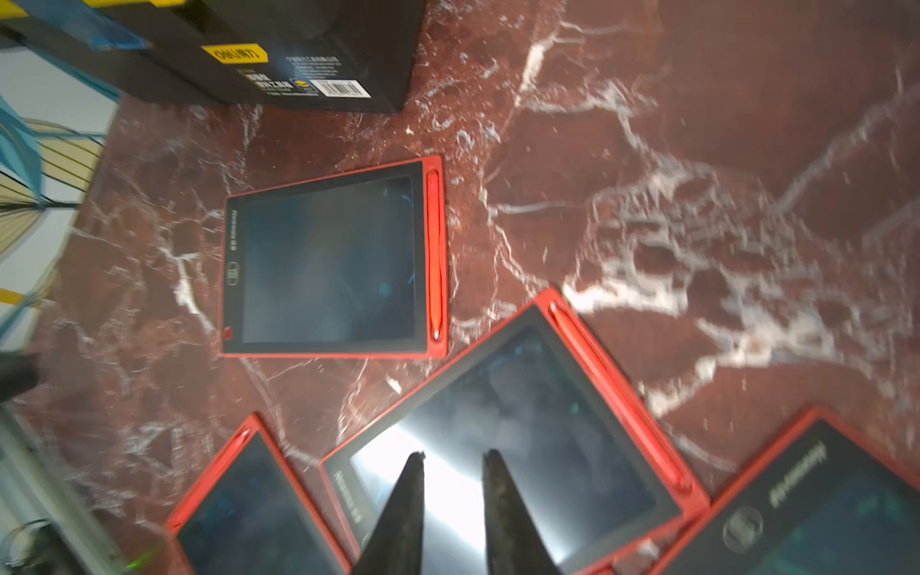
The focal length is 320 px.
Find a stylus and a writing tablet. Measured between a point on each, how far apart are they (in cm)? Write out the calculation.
Stylus: at (432, 184), depth ≈ 24.8 cm
Writing tablet: at (819, 511), depth ≈ 16.6 cm
Difference across the image ≈ 27.1 cm
Depth difference = 24.8 - 16.6 = 8.2 cm
Straight-line distance = √(difference across the image² + depth difference²) = √(27.1² + 8.2²) = 28.3 cm
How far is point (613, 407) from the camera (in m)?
0.198
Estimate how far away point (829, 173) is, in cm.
17.9
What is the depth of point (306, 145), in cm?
29.4
